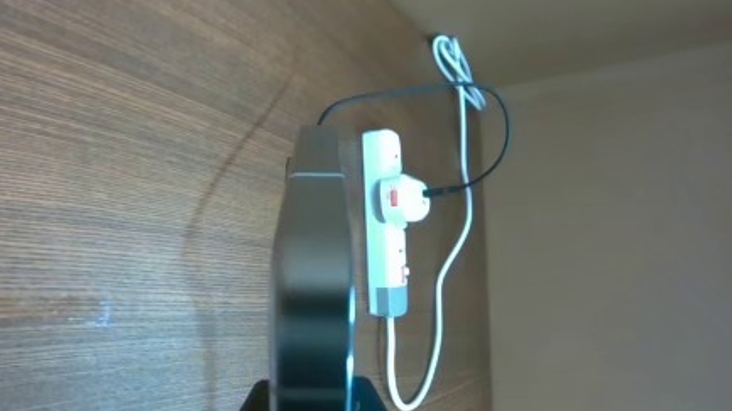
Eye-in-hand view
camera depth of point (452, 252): 823 mm
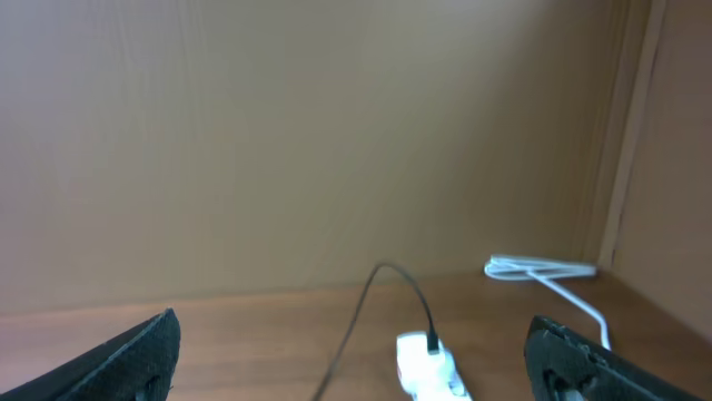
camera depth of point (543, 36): 587 mm
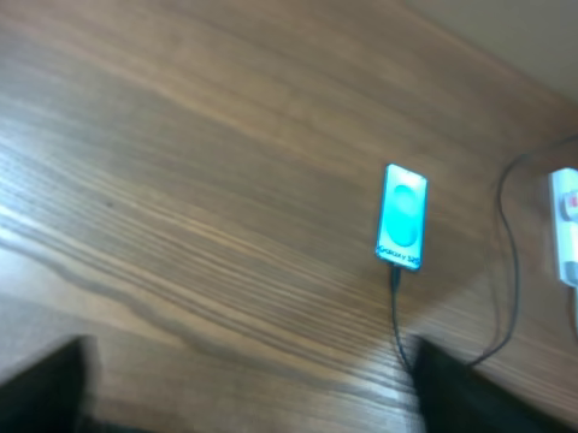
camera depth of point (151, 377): 378 mm
